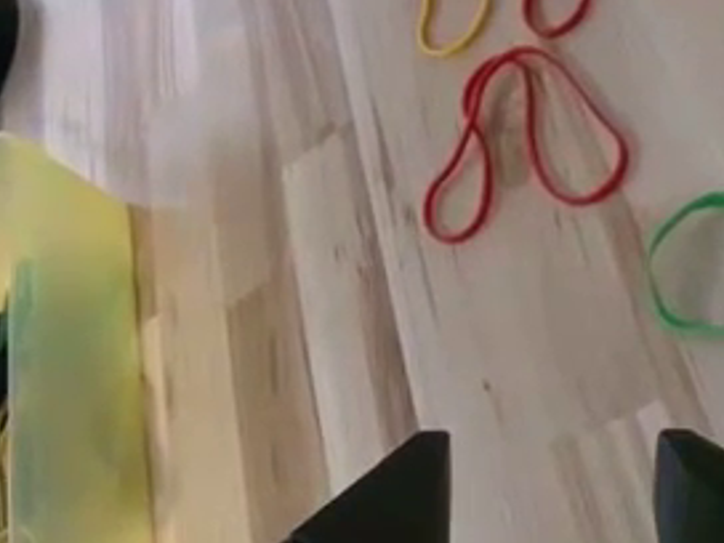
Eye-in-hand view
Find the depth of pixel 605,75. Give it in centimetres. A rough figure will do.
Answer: The camera is 28 centimetres from pixel 605,75.
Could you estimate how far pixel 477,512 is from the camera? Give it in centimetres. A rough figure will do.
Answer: Around 26 centimetres.
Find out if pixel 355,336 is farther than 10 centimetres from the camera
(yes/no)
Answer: Yes.
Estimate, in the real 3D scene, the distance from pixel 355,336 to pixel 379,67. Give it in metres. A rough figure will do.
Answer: Looks like 0.12 metres.
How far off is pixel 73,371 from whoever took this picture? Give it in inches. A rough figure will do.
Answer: Depth: 15 inches.
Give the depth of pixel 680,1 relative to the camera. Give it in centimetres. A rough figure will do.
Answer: It's roughly 27 centimetres from the lens.
